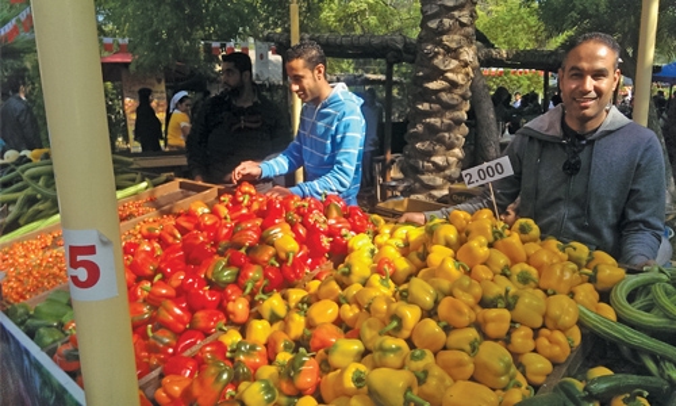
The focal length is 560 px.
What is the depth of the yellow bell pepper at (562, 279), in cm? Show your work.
Opposite edges: (539, 277), (581, 278)
Real size ≈ 15.3 cm
Apparent size = √((581 - 539)² + (278 - 277)²) = 42 px
Distance from the camera = focal length × real size / apparent size = 560 × 15.3 / 42 = 204.0 cm
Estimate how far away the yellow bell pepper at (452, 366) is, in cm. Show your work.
Opposite edges: (436, 363), (473, 363)
Real size ≈ 11.6 cm
Apparent size = 473 - 436 = 37 px
Distance from the camera = focal length × real size / apparent size = 560 × 11.6 / 37 = 175.6 cm
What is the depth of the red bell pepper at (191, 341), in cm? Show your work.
Opposite edges: (174, 353), (203, 333)
Real size ≈ 13.4 cm
Apparent size = √((203 - 174)² + (353 - 333)²) = 35 px
Distance from the camera = focal length × real size / apparent size = 560 × 13.4 / 35 = 214.4 cm
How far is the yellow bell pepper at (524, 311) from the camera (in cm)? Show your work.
Opposite edges: (531, 289), (532, 328)
Real size ≈ 13.1 cm
Apparent size = √((532 - 531)² + (328 - 289)²) = 39 px
Distance from the camera = focal length × real size / apparent size = 560 × 13.1 / 39 = 188.1 cm
